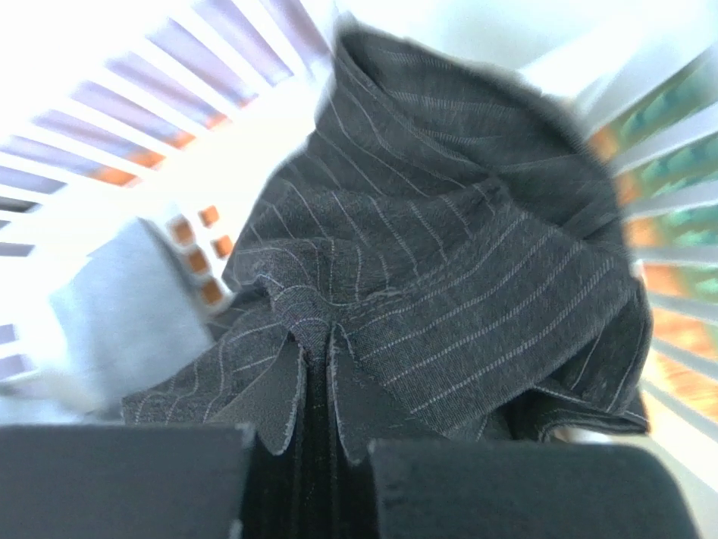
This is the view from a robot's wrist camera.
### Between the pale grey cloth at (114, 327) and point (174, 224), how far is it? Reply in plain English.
Somewhere around 72 mm.

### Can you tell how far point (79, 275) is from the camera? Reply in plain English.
Approximately 285 mm.

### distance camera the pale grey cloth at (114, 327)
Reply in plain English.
278 mm or so.

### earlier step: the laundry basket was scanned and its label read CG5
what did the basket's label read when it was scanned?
it read CG5

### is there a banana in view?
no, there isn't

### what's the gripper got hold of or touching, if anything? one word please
cloth

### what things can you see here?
a dark pinstriped cloth, a pale grey cloth, a white slatted basket and a black gripper.

